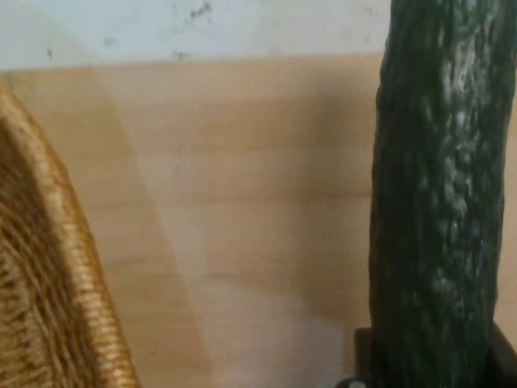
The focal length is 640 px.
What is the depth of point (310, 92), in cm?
28.3
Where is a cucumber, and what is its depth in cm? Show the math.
Location: (450, 61)
Edges: (371, 222), (500, 233)
Size in the image = √((500 - 371)² + (233 - 222)²) = 129 px
True size ≈ 3.1 cm
Distance = focal length × true size / size in the image = 640 × 3.1 / 129 = 15.4 cm
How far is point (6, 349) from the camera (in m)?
0.249
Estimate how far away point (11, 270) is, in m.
0.251
